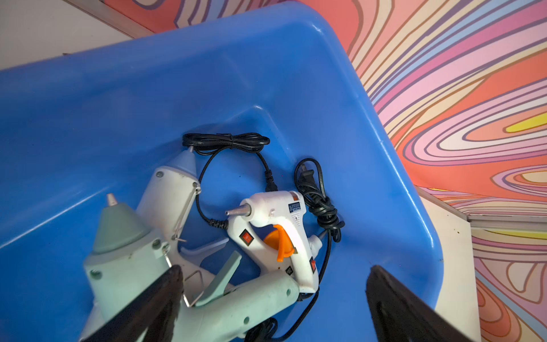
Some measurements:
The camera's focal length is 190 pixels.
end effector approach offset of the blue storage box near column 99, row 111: 47mm.
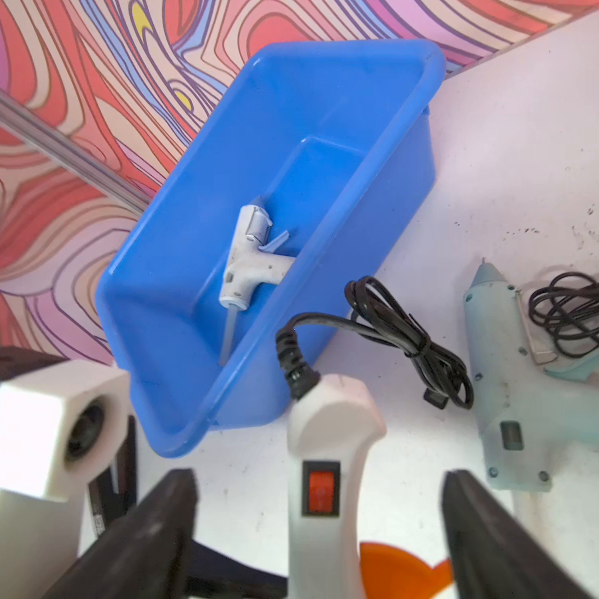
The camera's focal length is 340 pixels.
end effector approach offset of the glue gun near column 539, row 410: 113mm.
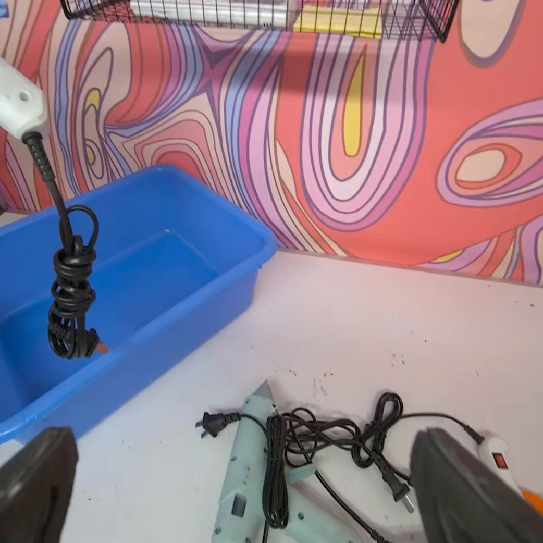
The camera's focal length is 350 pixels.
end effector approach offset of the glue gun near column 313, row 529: 132mm.
